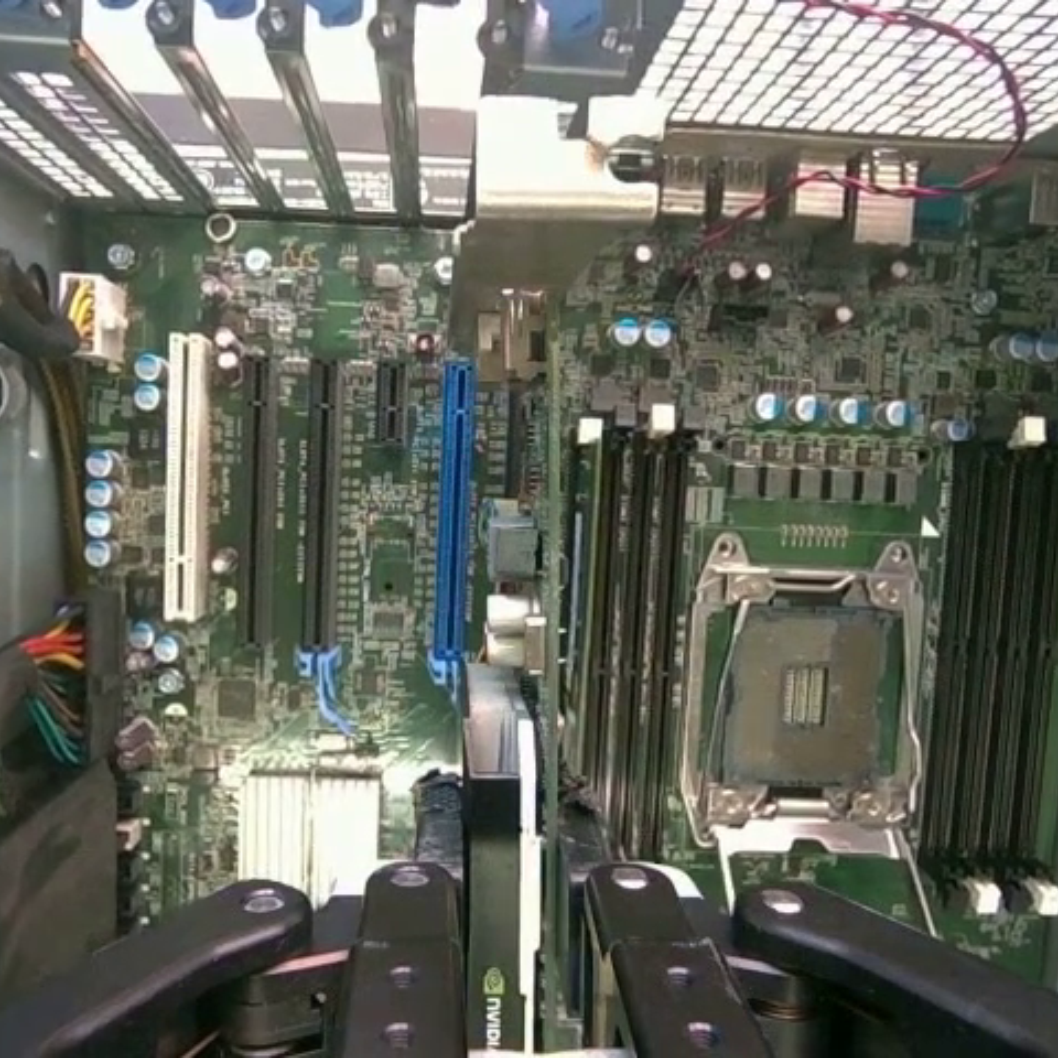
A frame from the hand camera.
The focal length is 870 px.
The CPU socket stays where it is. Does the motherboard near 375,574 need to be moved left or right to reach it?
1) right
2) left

1) right

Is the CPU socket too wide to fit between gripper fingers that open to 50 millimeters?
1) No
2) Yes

2) Yes

